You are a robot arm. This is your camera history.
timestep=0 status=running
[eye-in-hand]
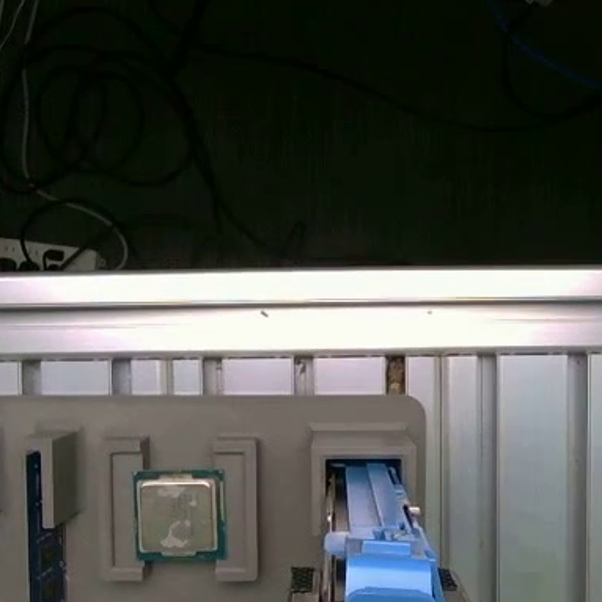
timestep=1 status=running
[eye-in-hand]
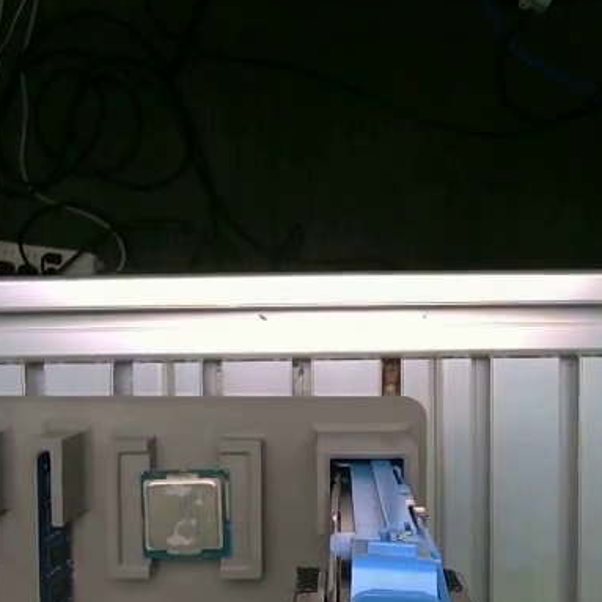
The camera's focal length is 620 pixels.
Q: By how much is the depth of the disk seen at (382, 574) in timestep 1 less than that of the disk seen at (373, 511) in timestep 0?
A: 1.9 inches
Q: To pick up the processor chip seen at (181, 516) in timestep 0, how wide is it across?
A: Roughly 1.4 inches
